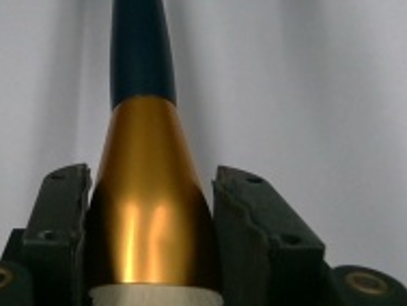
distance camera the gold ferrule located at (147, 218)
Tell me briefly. The distance from the camera to the gold ferrule located at (147, 218) is 8.3cm.
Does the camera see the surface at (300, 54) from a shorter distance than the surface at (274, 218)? no
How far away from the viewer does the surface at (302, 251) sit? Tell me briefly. The camera is separated from the surface at (302, 251) by 7.1cm.
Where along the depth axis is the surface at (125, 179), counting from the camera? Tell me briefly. Measured from the camera, the surface at (125, 179) is 8.8cm away.
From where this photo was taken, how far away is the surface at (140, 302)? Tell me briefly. The z-distance from the camera to the surface at (140, 302) is 7.3cm.
